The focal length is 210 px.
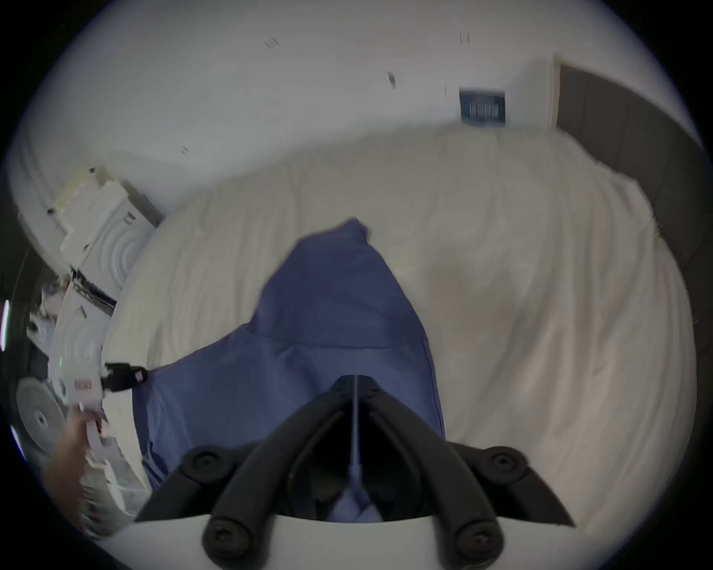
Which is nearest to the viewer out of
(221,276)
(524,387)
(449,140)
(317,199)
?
(524,387)

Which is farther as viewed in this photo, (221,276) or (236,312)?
(221,276)

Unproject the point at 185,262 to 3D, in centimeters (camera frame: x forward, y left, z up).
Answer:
(41.9, 43.5, 5.9)

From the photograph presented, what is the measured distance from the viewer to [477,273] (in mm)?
214

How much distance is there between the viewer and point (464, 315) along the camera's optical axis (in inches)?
7.70

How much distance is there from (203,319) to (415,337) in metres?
0.334

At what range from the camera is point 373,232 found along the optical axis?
0.957 ft

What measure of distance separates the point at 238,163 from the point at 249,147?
105 millimetres

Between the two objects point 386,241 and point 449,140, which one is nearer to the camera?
point 386,241

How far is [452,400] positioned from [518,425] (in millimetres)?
72

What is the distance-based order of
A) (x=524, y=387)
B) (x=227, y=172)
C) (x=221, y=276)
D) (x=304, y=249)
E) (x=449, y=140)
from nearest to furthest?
(x=524, y=387)
(x=304, y=249)
(x=221, y=276)
(x=449, y=140)
(x=227, y=172)

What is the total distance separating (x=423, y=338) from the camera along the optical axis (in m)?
0.198

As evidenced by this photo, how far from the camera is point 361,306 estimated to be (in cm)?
23.4

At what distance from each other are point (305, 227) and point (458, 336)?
0.281 m

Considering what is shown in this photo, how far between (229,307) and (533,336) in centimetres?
39.8

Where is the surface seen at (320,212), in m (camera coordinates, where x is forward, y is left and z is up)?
(0.351, 0.064, 0.127)

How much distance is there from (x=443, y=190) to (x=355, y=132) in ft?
1.587

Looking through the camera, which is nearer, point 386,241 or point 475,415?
point 475,415

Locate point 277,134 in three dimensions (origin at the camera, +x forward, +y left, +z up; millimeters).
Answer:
(649, 308, 591)

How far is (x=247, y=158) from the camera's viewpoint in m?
0.733

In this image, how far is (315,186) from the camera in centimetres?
41.4

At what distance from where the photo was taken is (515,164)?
30.3 centimetres

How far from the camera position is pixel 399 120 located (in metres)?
0.583
